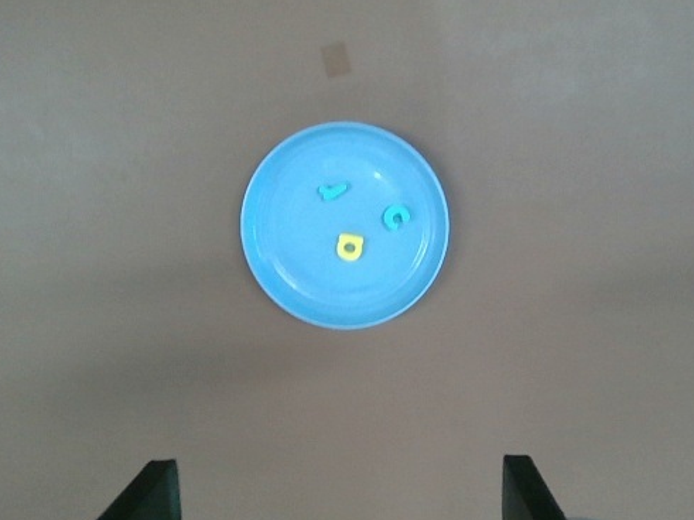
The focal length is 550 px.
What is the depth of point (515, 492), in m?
0.134
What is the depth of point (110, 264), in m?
0.548
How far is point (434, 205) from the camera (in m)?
0.529
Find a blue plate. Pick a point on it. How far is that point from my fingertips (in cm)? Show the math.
Where the fingertips would meet: at (344, 470), depth ≈ 16.4 cm
Blue plate: at (290, 257), depth ≈ 54.1 cm
Forward = object depth − fingertip depth = 54.1 − 16.4 = 37.7 cm
Right of the fingertips ≈ -7.7 cm
Down from the fingertips ≈ -6.8 cm
Total distance = √(forward² + right² + down²) = √(37.7² + (-7.7)² + (-6.8)²) = 39.1 cm
